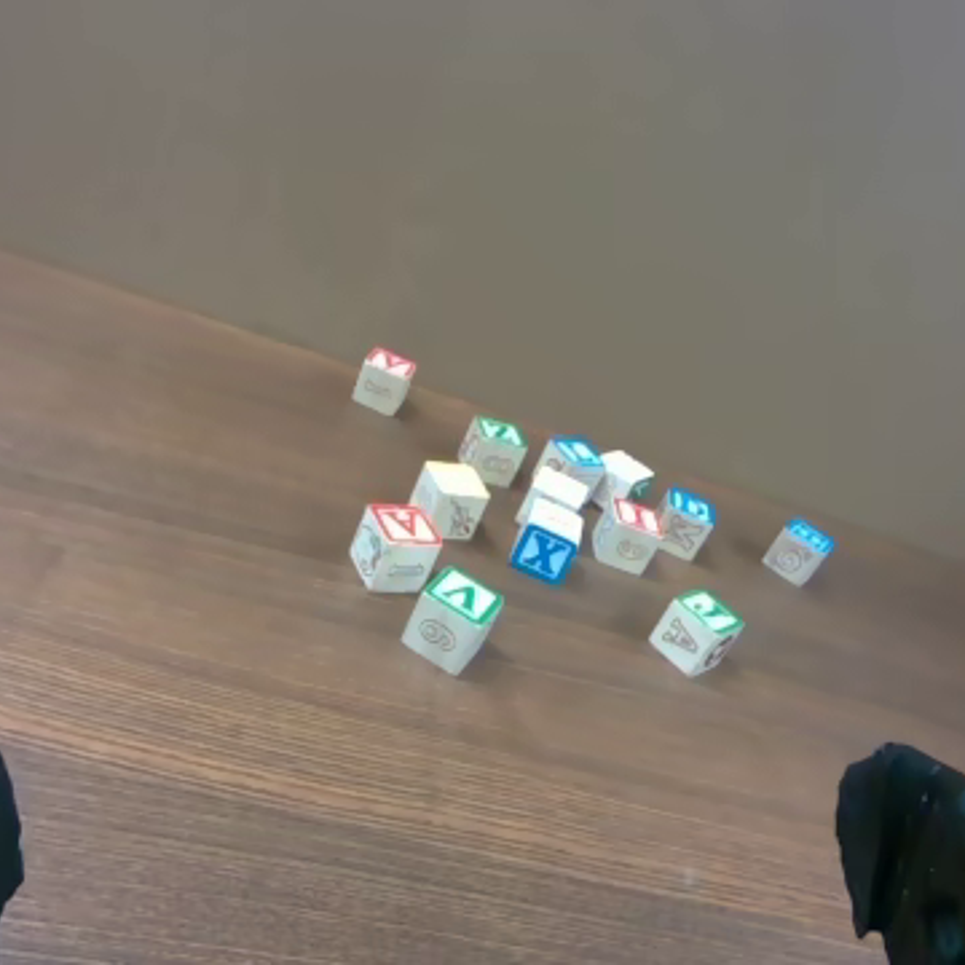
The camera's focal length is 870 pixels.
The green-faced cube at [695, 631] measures 3.6 cm across.
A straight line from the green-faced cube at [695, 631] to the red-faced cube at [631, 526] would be 7.9 cm long.
